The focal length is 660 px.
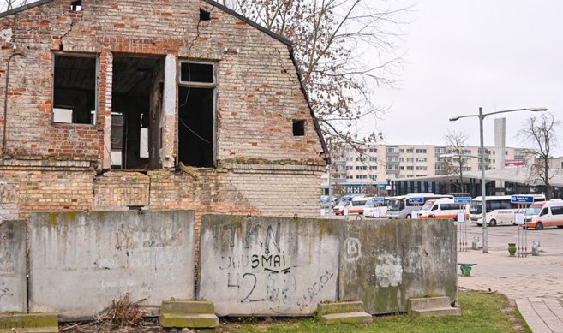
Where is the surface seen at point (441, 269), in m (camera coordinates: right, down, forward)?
(3.03, 1.95, 12.62)

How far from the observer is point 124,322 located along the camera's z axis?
10566mm

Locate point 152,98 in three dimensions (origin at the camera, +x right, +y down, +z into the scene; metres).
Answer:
(-3.08, -1.63, 15.49)

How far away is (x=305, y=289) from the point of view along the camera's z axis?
37.9ft

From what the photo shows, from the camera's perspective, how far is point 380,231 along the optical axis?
1209 centimetres

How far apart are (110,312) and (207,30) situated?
19.7 ft

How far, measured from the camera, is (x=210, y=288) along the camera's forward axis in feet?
36.3

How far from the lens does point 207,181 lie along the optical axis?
1307 cm

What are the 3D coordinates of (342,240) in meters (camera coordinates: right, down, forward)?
(1.08, 1.33, 11.85)

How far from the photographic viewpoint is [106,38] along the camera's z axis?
12.8m

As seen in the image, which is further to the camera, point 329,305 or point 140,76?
point 140,76

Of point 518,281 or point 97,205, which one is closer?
point 97,205

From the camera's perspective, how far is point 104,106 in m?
12.7

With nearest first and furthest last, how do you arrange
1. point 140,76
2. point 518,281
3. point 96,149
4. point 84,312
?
point 84,312
point 96,149
point 140,76
point 518,281

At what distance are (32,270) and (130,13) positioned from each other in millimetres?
5436

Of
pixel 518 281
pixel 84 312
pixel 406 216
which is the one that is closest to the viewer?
pixel 84 312

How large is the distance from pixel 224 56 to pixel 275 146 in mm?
2127

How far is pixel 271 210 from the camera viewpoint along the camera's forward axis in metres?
13.4

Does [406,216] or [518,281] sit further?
[406,216]

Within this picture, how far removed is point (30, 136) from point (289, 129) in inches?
201

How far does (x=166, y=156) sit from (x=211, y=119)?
4.45 meters

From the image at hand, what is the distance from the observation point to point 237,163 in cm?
1320

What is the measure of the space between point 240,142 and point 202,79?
230cm
